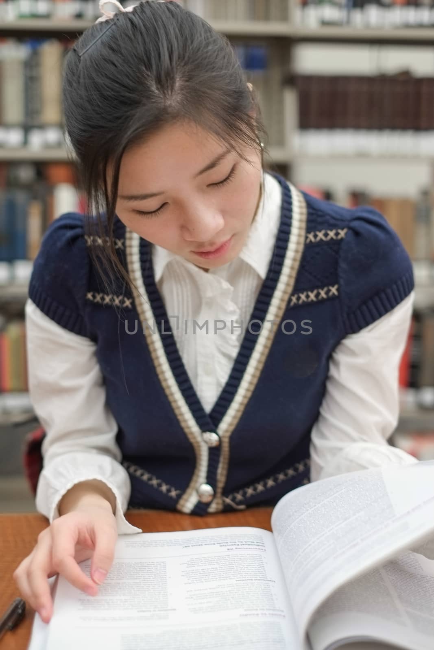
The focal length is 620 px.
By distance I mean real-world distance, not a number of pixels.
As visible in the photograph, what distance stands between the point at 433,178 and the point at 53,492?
2.03 m

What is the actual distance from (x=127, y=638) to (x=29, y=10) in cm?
189

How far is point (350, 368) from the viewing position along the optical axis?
2.65ft

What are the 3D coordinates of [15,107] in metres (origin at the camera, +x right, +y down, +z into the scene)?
(-0.62, -0.67, 1.92)

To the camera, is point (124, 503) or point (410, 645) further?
point (124, 503)

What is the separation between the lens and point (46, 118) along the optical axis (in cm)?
192

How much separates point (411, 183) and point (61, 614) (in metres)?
2.32

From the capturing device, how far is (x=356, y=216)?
813 millimetres

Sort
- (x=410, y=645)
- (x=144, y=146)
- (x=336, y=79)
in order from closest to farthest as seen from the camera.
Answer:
(x=410, y=645) < (x=144, y=146) < (x=336, y=79)

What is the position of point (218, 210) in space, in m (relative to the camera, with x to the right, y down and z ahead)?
(0.00, -0.12, 0.63)

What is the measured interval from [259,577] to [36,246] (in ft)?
5.11

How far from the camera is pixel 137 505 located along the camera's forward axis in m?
0.88

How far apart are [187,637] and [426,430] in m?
1.76

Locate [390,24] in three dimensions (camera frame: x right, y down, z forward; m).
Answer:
(0.52, -0.91, 1.88)

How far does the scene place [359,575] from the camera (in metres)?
0.47

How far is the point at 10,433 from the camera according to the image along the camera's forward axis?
216cm

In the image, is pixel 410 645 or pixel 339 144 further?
pixel 339 144

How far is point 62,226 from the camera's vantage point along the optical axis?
0.83 metres

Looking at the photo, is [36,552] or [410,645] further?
[36,552]

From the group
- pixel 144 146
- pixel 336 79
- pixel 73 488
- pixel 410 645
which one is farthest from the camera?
pixel 336 79

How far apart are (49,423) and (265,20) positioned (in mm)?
1545

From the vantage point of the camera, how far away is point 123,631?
1.66ft

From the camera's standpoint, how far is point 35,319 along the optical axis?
825 millimetres
